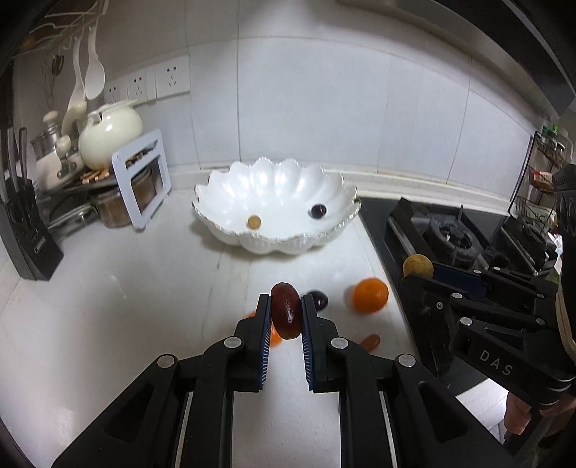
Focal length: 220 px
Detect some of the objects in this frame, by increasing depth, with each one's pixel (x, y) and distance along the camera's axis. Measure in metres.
dark purple grape: [320, 300], 0.257 m
white wall socket: [136, 81], 0.319 m
white wall socket: [172, 76], 0.334 m
white plastic frame: [153, 139], 0.373 m
dark purple grape: [318, 211], 0.395 m
white scalloped bowl: [264, 206], 0.437 m

